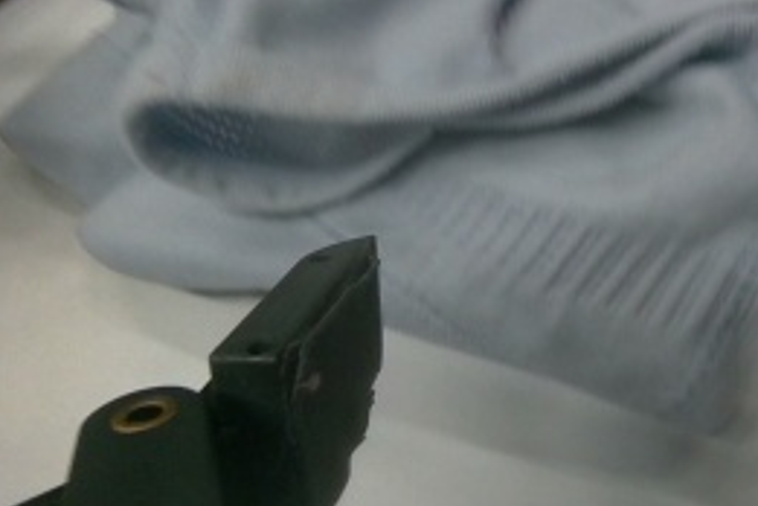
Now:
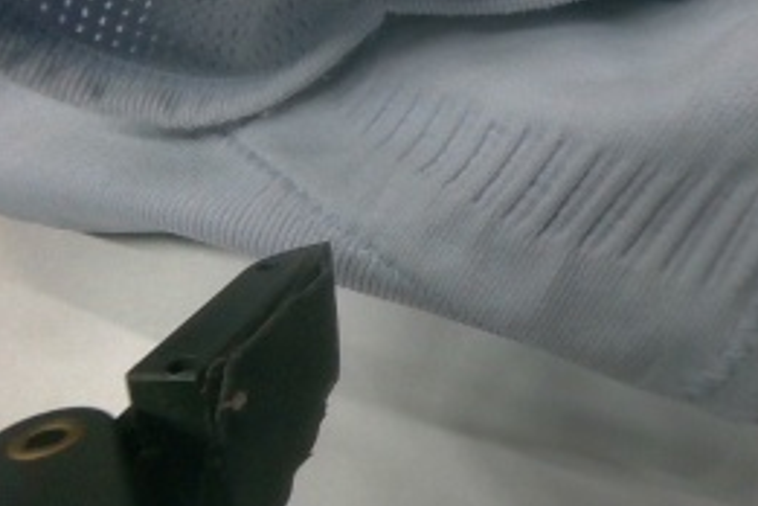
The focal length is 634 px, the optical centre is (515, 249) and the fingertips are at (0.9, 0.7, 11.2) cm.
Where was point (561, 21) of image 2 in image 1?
[565, 130]
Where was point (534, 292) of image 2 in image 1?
[544, 334]
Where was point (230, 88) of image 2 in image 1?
[318, 182]
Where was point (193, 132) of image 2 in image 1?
[288, 214]
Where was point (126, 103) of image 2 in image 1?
[242, 194]
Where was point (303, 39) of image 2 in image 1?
[373, 146]
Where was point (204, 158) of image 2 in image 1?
[295, 234]
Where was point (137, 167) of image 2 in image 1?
[244, 240]
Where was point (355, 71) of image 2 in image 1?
[409, 168]
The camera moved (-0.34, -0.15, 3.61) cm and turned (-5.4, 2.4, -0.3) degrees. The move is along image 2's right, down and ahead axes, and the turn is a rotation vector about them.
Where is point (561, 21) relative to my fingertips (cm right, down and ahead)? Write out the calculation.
Same point in image 1: (565, 130)
Lens distortion: small
Corrected for the turn = (565, 130) rotated by (5.4, -2.4, 0.3) degrees = (540, 67)
Disparity in y = 67 - 21 = 46 px
Pixels from centre = 67 - 249 = -182 px
Depth = (focal length * move down - pixels from centre * move ahead) / disparity = (634 * (-0.15) - (-182) * 3.61) / 46 = (-95.1 - (-657.02)) / 46 = 561.92 / 46 = 12.2 cm
Right of the camera = (x - centre x) * depth / focal length = (561 - 515) * 12.2 / 634 = 0.9 cm
Down from the camera = (y - centre y) * depth / focal length = (21 - 249) * 12.2 / 634 = -4.4 cm
From the fingertips = (right, down, depth) - fingertips = (0.9, -4.4, 12.2) - (0.9, 0.7, 11.2) = (0.0, -5.1, 1.0) cm
If I closed now, would that point be between the fingertips? no
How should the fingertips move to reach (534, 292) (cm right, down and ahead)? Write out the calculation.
Same point in image 1: (544, 334)
Lens distortion: small
Corrected for the turn = (544, 334) rotated by (5.4, -2.4, 0.3) degrees = (517, 274)
Disparity in y = 274 - 292 = -18 px
Pixels from centre = 274 - 249 = 25 px
Depth = (focal length * move down - pixels from centre * move ahead) / disparity = (634 * (-0.15) - 25 * 3.61) / (-18) = (-95.1 - 90.25) / (-18) = -185.35 / (-18) = 10.3 cm
Right of the camera = (x - centre x) * depth / focal length = (534 - 515) * 10.3 / 634 = 0.3 cm
Down from the camera = (y - centre y) * depth / focal length = (292 - 249) * 10.3 / 634 = 0.7 cm
From the fingertips = (right, down, depth) - fingertips = (0.3, 0.7, 10.3) - (0.9, 0.7, 11.2) = (-0.6, 0.0, -0.9) cm
If I closed now, would that point be between the fingertips? yes
